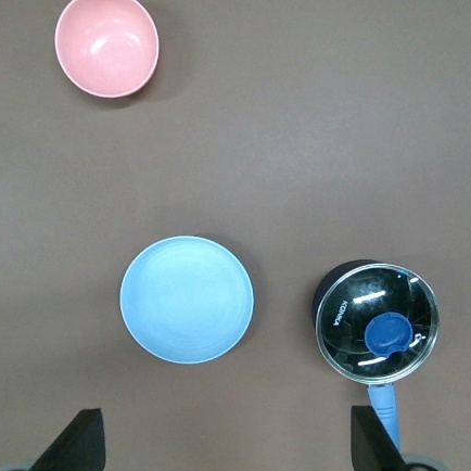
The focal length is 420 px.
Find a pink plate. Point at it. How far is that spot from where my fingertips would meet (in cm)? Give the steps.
Where the fingertips would meet: at (227, 415), depth ≈ 16.4 cm
Pink plate: at (106, 38), depth ≈ 59.7 cm
Ahead = object depth − fingertip depth = 59.7 − 16.4 = 43.3 cm
Right of the fingertips ≈ -20.2 cm
Down from the fingertips ≈ -38.0 cm
Distance = √(ahead² + right² + down²) = √(43.3² + (-20.2)² + (-38.0)²) = 61.0 cm
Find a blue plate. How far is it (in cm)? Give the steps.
Position in the image: (186, 290)
Edge pixels: (121, 299), (253, 299)
Size in pixels = 253 − 121 = 132 px
Physical size ≈ 19.9 cm
Distance from the camera = focal length × physical size / size in pixels = 420 × 19.9 / 132 = 63.3 cm
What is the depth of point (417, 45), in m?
0.607
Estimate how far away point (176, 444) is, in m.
0.692
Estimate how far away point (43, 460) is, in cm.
11.5
